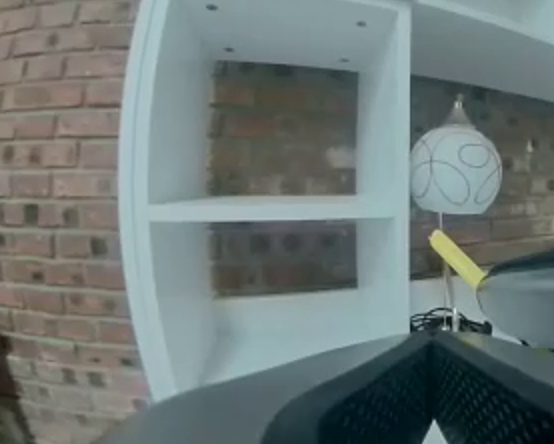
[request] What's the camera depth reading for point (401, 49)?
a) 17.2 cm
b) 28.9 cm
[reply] b
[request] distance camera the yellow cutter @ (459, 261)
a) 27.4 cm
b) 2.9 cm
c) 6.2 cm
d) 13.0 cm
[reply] d
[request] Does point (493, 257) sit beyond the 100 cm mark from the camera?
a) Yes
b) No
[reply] b
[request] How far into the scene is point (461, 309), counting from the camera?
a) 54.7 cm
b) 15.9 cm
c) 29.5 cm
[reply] a
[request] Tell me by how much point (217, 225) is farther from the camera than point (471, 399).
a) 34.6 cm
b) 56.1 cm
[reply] b
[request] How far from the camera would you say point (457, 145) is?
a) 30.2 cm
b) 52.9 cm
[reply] a
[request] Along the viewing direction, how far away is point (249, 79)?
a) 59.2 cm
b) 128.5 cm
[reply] a
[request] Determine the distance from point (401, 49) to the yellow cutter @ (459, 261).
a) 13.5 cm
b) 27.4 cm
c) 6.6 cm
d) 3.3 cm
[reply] b
